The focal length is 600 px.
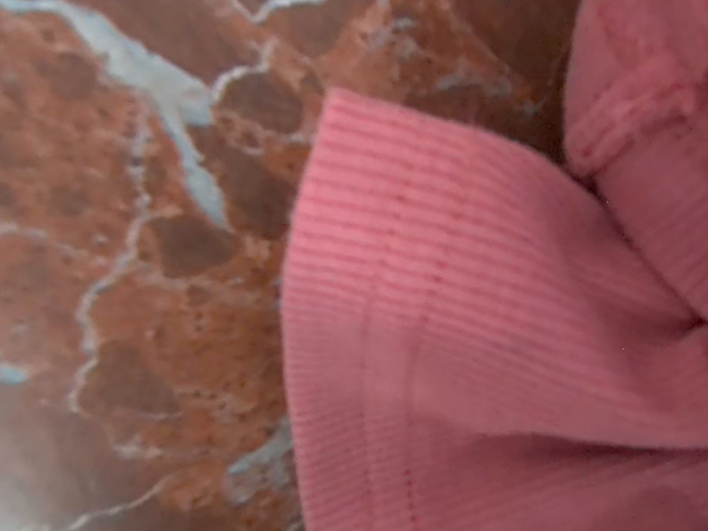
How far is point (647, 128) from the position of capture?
2.66 inches

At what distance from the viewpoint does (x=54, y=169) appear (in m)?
0.08

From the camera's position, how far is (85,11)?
0.08 metres

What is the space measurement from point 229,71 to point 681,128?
0.06m

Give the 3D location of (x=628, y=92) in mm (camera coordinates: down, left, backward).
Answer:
(-19, -33, -68)

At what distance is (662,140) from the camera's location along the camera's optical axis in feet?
0.22

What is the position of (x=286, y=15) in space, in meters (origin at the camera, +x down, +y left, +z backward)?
(-0.031, 0.008, -0.083)

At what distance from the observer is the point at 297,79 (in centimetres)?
8.4

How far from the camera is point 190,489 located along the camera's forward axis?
3.58 inches

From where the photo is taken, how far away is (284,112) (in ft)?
0.28

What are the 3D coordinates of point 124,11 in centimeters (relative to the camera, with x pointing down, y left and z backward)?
(-2.9, 2.7, -7.9)

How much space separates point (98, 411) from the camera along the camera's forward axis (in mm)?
86

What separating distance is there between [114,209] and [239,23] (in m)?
0.03

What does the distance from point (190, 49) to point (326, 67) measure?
0.02 metres

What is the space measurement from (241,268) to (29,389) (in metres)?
0.03

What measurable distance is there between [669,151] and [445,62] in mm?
35

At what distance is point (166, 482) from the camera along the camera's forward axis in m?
0.09
